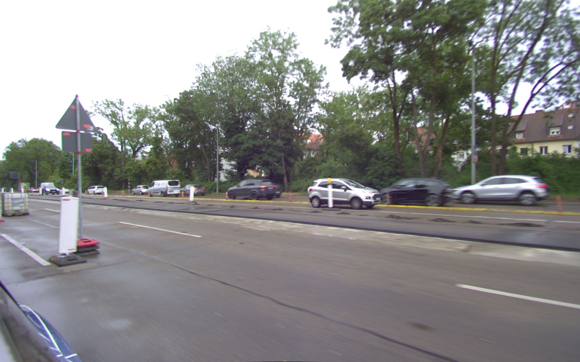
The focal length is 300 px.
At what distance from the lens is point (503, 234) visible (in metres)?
7.91

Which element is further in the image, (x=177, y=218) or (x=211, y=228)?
(x=177, y=218)

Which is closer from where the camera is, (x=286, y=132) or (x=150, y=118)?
(x=286, y=132)

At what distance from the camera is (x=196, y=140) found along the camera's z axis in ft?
129

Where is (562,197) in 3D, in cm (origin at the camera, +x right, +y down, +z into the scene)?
(1364, 84, 1485)

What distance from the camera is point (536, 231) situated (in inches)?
320

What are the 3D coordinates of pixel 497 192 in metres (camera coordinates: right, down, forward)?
(11.61, 0.67, 16.53)

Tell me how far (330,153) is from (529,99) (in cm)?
2087

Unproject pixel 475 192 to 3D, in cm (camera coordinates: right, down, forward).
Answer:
(1088, 68, 1724)

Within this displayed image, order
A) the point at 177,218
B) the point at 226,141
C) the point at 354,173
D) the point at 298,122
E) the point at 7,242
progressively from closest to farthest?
the point at 7,242 < the point at 177,218 < the point at 354,173 < the point at 298,122 < the point at 226,141

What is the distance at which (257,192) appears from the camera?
24581mm

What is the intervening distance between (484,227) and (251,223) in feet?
25.5

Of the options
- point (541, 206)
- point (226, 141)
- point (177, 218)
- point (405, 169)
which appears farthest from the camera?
point (226, 141)

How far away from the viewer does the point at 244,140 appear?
3286 centimetres

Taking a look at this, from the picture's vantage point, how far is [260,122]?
3759 cm

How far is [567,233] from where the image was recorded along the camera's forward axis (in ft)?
25.1

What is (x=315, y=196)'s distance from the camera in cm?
1701

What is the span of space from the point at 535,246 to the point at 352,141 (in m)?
20.4

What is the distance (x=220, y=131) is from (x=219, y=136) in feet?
10.6

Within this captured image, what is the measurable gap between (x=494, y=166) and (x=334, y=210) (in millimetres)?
15620

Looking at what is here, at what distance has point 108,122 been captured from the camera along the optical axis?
57728 millimetres

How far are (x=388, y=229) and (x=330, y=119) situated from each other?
32120mm

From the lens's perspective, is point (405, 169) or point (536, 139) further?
point (536, 139)
